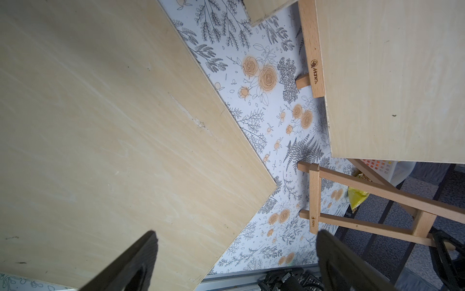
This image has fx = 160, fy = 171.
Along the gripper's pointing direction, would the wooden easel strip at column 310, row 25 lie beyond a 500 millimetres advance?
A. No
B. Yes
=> A
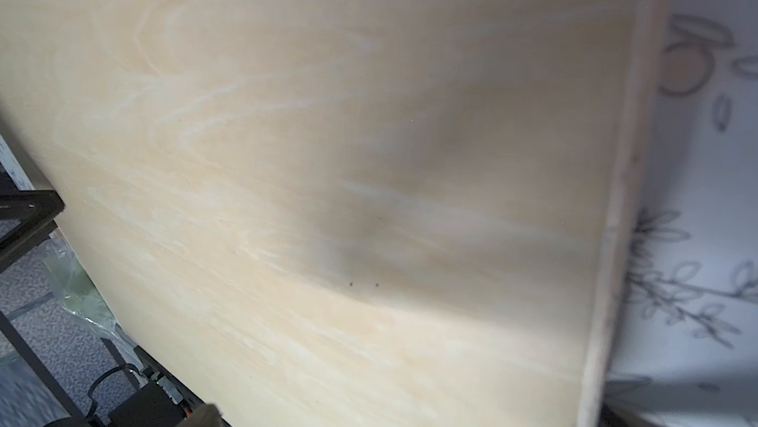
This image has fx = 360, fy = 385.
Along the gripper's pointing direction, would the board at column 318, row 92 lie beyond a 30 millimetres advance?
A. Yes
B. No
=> B
